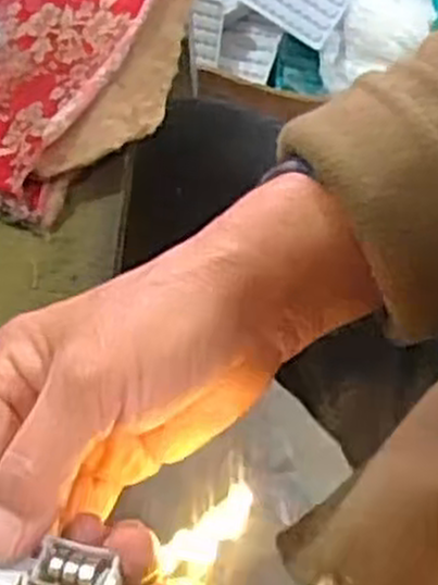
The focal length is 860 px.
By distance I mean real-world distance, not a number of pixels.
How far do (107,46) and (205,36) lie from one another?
1.784ft

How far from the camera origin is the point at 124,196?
0.404 meters

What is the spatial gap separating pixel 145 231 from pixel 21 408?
20.0 centimetres

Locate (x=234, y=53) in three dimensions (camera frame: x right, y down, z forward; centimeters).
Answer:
(1.8, -26.8, 94.6)

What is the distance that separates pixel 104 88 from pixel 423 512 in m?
0.235

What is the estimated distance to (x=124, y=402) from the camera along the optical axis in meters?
0.266

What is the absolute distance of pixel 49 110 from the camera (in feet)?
1.327

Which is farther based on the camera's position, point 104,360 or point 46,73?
point 46,73

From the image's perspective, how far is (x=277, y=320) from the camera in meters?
0.299

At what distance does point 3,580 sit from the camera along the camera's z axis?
0.869ft

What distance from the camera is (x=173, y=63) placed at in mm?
419

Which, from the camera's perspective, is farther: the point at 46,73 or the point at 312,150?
the point at 46,73

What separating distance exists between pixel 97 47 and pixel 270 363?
0.197m

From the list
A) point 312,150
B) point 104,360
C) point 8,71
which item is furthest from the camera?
point 8,71

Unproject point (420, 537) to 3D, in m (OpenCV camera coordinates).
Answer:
(0.084, 0.100, 0.385)

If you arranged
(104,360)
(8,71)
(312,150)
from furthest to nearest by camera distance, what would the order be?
(8,71)
(312,150)
(104,360)

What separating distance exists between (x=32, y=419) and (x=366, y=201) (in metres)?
0.128

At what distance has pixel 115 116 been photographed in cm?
40.0

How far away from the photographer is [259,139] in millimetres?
481

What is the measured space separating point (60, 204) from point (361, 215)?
0.163 metres

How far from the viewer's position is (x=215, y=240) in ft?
0.951

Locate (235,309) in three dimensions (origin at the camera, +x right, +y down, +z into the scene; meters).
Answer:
(0.005, 0.005, 0.283)
